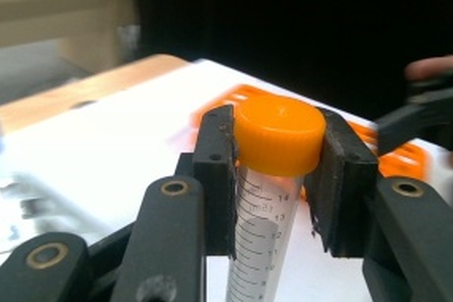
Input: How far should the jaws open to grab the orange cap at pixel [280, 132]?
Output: Around 2.4cm
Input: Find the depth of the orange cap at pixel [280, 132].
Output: Around 8.9cm
